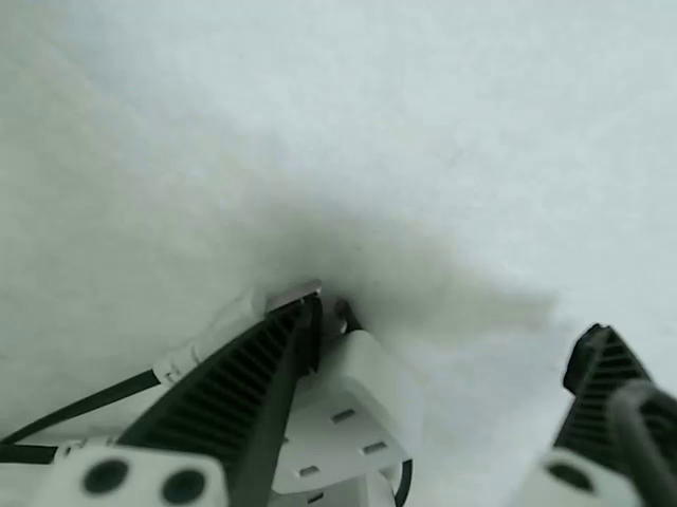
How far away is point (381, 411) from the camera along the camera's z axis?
123mm

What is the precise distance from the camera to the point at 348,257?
0.143 m

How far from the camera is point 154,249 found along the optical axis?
0.465 ft

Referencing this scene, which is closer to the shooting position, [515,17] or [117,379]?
[515,17]

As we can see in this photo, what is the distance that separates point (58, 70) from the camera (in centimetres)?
11.2

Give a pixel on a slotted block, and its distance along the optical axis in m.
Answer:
(355, 417), 0.122 m

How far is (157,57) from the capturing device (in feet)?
0.363

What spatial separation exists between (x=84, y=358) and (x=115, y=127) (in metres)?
0.090

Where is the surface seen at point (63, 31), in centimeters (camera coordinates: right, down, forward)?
(-6.0, -4.8, 10.7)

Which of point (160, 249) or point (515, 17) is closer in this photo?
point (515, 17)

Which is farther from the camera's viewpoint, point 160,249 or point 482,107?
point 160,249

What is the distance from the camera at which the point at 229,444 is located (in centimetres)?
8.7

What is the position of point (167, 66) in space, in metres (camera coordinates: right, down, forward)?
(-0.038, -0.042, 0.112)

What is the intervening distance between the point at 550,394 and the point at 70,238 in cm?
17.1

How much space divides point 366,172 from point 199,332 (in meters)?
0.080

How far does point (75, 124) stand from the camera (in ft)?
0.392

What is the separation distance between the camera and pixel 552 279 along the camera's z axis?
0.146 meters
